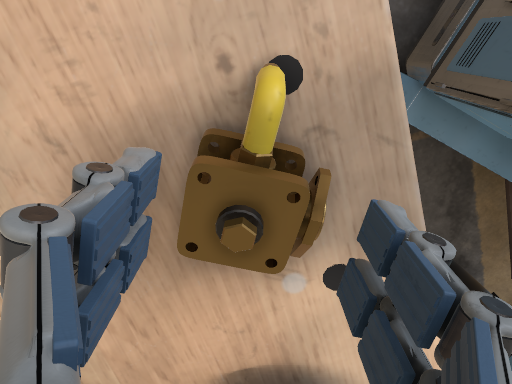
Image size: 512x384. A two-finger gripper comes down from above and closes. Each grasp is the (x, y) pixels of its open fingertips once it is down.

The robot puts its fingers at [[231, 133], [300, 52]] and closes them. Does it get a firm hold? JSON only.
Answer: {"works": false, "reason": "finger_hits_object"}

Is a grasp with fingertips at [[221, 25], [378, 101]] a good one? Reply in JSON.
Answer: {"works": false, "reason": "off_balance"}

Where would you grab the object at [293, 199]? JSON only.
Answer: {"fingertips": [[171, 150], [328, 185]]}

